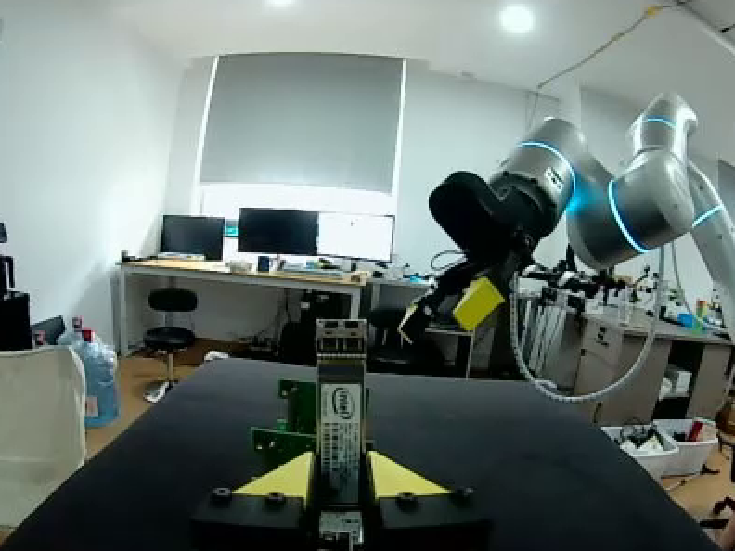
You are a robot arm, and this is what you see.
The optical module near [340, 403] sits 0.12 m from the camera.
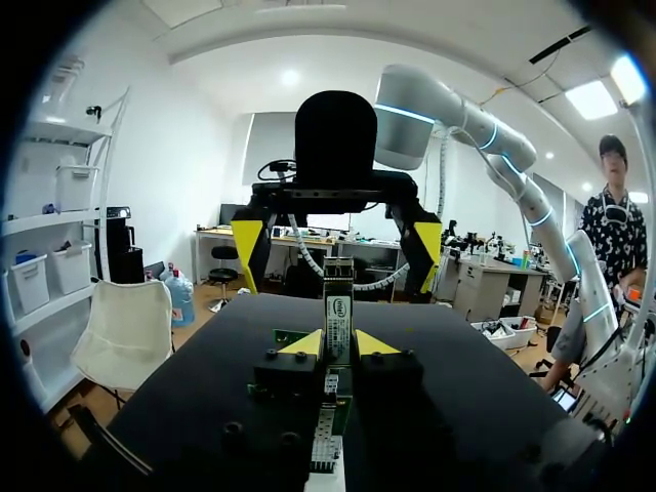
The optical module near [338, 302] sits 0.11 m from the camera.
